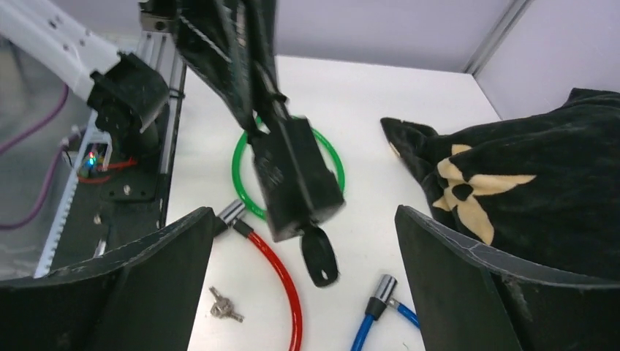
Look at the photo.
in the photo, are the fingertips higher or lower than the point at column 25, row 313 The fingertips are higher in the photo.
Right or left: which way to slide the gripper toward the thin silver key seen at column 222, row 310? Left, no doubt.
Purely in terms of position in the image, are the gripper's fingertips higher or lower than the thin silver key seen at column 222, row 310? The gripper's fingertips are higher in the image.
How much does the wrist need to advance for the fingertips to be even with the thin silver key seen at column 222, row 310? 0.032 m in the pointing direction.
